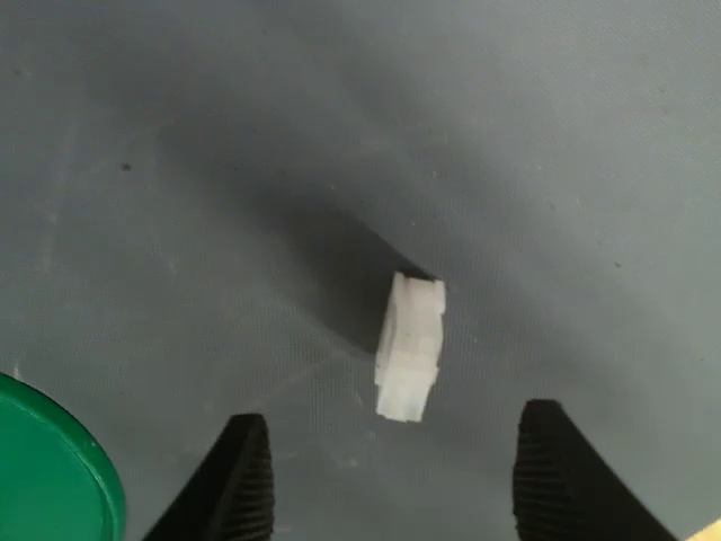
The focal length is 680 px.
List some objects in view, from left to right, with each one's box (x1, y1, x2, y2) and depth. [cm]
green round container: [0, 374, 125, 541], 19.6 cm
white plastic block: [375, 273, 445, 422], 14.9 cm

